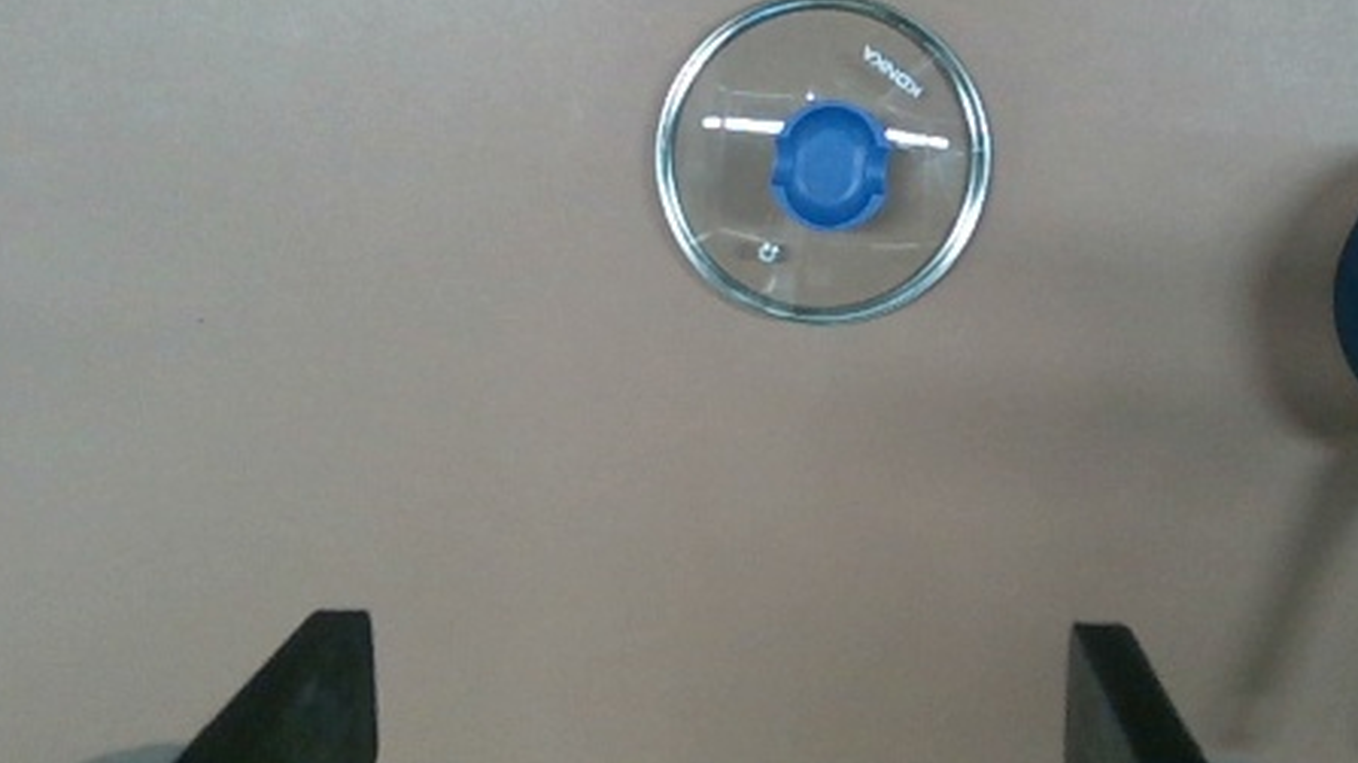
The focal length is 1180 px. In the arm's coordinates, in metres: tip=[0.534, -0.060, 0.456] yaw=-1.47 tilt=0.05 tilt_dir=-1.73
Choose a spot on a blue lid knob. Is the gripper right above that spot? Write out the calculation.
Blue lid knob: pixel (830, 153)
Where the gripper would land: (736, 274)
Offset right in the image ≈ 0.047 m
Offset up in the image ≈ 0.065 m
Image right, in the arm's axes = (cos(yaw), sin(yaw)) = (cos(-1.47), sin(-1.47)) = (0.101, -0.995)
Image up, in the arm's axes = (-sin(yaw), cos(yaw)) = (0.995, 0.101)
Move = offset right * image right + offset up * image up = 0.047 * (0.101, -0.995) + 0.065 * (0.995, 0.101) = (0.069, -0.040) m
Goal = tip + move = (0.534, -0.060) + (0.069, -0.040) = (0.603, -0.100) m
Distance to move = sqrt(0.069^2 + (-0.040)^2) = 0.080 m
Lined up (within 0.02 m)? 0.080 >= 0.02, so no
